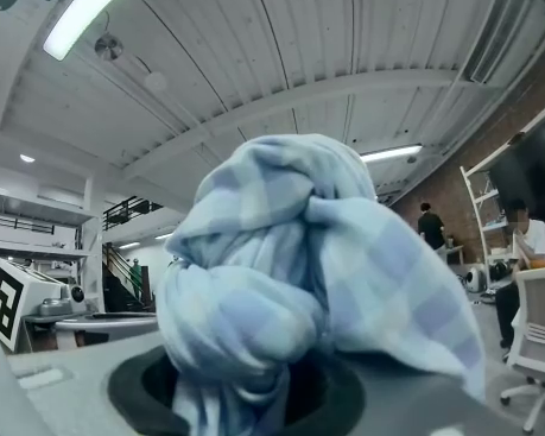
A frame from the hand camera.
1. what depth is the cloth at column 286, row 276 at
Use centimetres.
7.4
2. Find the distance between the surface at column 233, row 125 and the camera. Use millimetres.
1962
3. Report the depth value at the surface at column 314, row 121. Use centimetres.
241.9
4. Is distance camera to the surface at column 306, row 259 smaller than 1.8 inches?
No.
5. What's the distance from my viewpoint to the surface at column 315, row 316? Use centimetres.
6.7
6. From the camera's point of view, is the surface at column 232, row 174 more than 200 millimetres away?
No.
